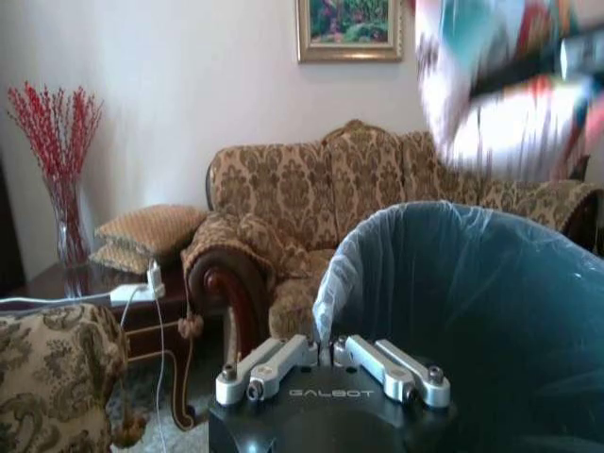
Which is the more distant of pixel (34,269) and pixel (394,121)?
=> pixel (394,121)
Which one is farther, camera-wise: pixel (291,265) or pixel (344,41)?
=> pixel (344,41)
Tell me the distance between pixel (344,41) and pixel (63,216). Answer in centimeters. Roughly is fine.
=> 192
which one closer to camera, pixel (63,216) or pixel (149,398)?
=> pixel (149,398)
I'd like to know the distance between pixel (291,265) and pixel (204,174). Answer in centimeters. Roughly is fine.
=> 91
